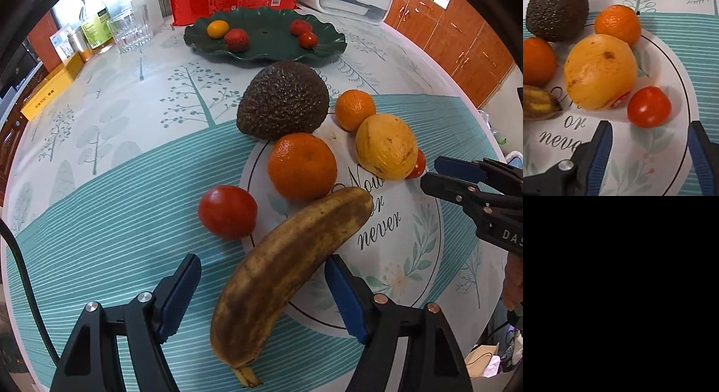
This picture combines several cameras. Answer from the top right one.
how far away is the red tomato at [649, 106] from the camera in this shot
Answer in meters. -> about 0.13 m
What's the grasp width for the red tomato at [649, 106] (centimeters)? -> about 3 cm
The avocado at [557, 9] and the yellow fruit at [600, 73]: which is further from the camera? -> the avocado
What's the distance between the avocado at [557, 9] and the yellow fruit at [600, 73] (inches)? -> about 3 in
